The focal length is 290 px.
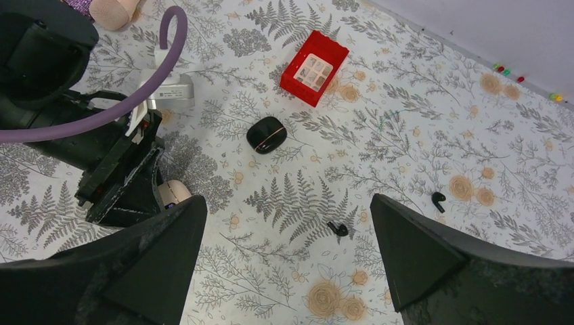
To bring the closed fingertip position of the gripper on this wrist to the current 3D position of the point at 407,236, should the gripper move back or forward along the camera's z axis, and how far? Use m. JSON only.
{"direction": "back", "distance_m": 0.045}

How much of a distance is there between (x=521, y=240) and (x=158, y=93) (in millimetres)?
525

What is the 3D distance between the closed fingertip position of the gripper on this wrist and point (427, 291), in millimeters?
77

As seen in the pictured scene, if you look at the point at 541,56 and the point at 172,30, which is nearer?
the point at 172,30

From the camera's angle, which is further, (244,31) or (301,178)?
(244,31)

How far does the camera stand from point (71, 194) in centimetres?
36.9

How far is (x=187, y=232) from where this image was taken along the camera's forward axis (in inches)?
4.82

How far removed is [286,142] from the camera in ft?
1.392

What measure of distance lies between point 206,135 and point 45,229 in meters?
0.227

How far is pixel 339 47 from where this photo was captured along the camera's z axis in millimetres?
443

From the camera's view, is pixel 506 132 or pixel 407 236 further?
pixel 506 132

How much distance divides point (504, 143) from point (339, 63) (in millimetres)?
300

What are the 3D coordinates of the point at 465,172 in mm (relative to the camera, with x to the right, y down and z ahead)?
(271, 10, 449)

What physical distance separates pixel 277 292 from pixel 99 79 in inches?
15.15

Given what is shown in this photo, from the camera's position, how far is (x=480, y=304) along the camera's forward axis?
64mm

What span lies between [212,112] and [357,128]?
0.706 feet

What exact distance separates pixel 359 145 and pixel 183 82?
0.267 meters

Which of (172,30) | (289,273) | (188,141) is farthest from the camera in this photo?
(172,30)

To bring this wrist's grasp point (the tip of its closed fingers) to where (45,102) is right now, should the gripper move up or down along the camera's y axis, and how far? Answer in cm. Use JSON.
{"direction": "up", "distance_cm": 6.9}

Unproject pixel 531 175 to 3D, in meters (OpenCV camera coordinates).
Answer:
(0.386, 0.016, 0.463)

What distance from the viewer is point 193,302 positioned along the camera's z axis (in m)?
0.356

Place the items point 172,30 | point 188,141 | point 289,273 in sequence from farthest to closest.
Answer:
point 172,30 → point 188,141 → point 289,273

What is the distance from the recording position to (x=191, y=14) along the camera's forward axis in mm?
459

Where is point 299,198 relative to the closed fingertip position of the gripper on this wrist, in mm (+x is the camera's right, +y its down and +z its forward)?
(14, 26, 257)

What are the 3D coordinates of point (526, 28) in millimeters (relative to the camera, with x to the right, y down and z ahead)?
(370, -214, 453)

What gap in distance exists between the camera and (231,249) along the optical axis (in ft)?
1.237

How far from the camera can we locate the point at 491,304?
61 mm
